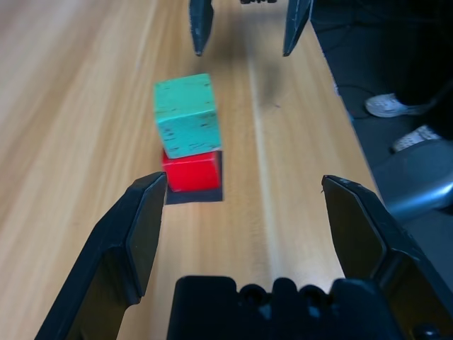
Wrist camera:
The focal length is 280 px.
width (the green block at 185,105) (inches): 1.5
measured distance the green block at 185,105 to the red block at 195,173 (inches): 2.2
